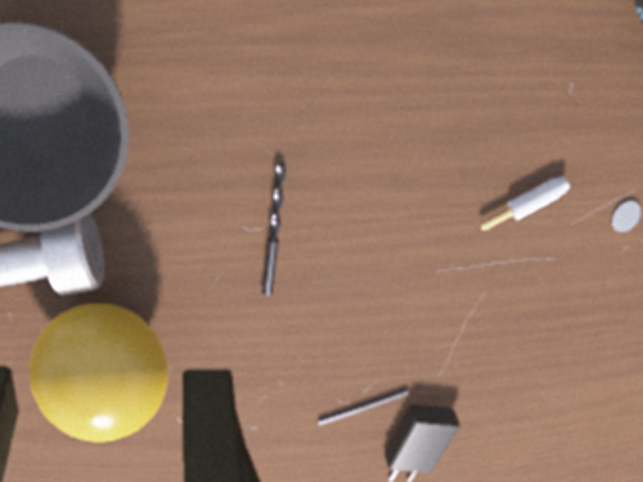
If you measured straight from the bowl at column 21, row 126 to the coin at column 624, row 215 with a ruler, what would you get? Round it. ~31 centimetres.
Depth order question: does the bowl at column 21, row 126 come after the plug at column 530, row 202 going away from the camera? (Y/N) N.
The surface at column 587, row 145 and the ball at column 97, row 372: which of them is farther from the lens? The surface at column 587, row 145.
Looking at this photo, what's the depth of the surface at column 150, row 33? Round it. ~28 centimetres.
